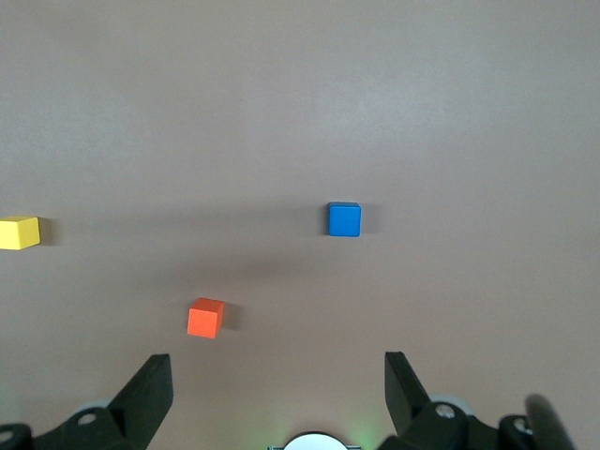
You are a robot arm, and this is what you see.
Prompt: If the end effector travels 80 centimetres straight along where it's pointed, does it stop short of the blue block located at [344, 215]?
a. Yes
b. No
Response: b. No

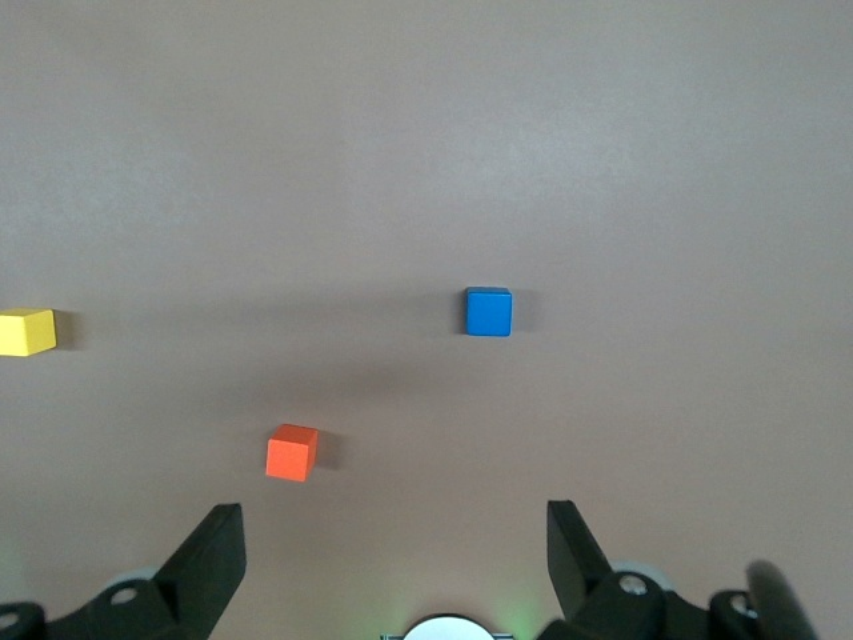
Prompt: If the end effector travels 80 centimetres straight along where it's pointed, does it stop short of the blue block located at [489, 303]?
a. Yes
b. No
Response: b. No

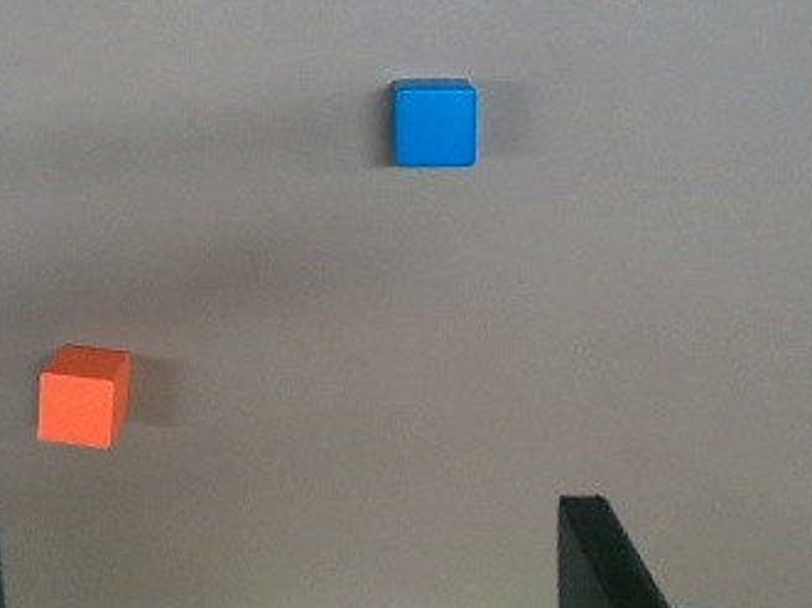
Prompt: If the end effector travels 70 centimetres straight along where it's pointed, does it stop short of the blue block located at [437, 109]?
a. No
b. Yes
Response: a. No

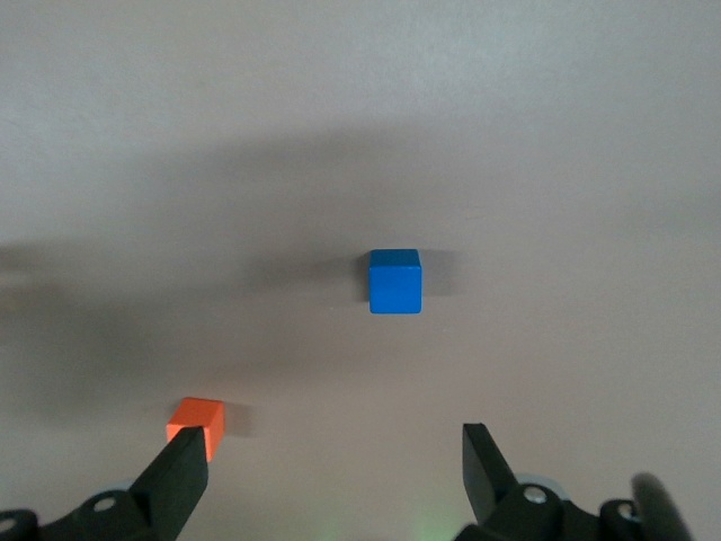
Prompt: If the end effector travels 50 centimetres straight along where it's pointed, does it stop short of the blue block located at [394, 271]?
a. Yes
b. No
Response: b. No

